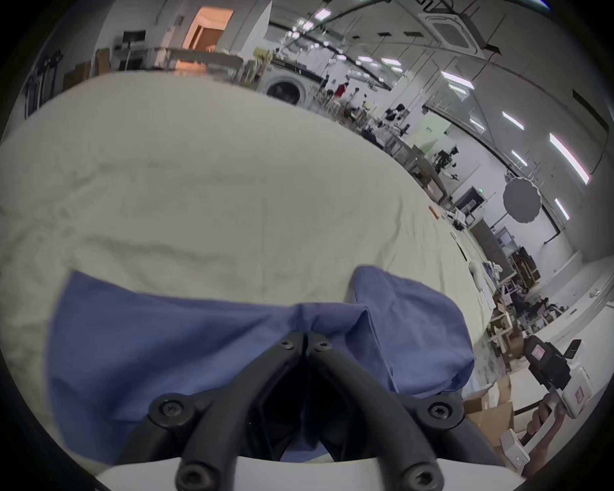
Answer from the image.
How far back from the lens is the spot at column 366, row 258? Tell me briefly.
Approximately 0.257 meters.
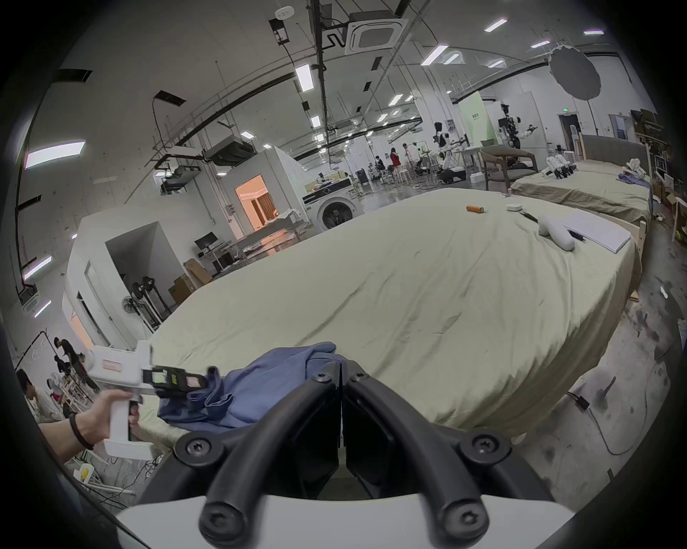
How far back from the lens is the orange cylinder @ column 475, row 209? Tell me briefly.
Approximately 0.589 meters.
